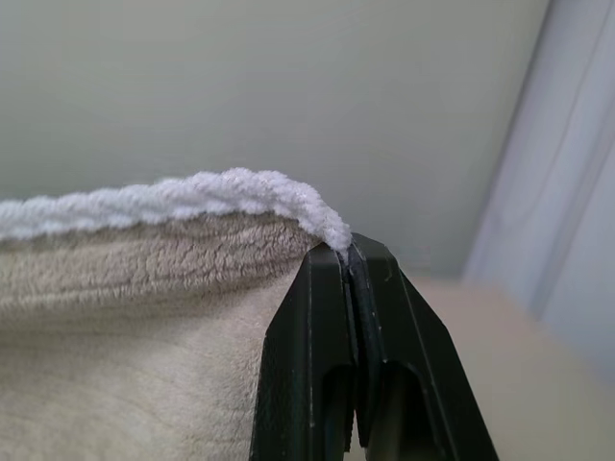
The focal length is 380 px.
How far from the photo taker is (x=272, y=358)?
0.205ft

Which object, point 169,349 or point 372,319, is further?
point 169,349

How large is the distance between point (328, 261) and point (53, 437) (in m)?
0.12

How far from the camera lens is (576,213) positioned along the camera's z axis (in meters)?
0.66

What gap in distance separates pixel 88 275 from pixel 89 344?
29 mm

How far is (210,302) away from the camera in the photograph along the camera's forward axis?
0.352ft

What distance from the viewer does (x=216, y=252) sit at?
10.1 centimetres

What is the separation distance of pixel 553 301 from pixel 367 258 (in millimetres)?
780

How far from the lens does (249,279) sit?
10.2 cm

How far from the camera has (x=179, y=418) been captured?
0.349ft

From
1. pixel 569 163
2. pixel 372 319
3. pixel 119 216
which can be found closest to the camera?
pixel 372 319

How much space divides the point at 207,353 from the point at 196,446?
0.02m

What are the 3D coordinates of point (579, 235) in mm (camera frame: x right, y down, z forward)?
(478, 10, 650)

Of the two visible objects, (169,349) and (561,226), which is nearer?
(169,349)

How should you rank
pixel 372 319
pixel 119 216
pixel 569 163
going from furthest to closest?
1. pixel 569 163
2. pixel 119 216
3. pixel 372 319

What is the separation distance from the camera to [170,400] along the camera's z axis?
10.9cm

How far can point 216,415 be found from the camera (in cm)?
10.0

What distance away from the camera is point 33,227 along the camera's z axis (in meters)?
0.10

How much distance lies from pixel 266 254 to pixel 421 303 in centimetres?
4.3

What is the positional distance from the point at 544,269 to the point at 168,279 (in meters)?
0.80

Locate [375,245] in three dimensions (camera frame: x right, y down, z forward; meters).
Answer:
(0.016, 0.003, 0.086)

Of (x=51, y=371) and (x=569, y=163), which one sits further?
(x=569, y=163)

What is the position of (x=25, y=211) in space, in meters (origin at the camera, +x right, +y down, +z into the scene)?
(-0.078, -0.005, 0.104)
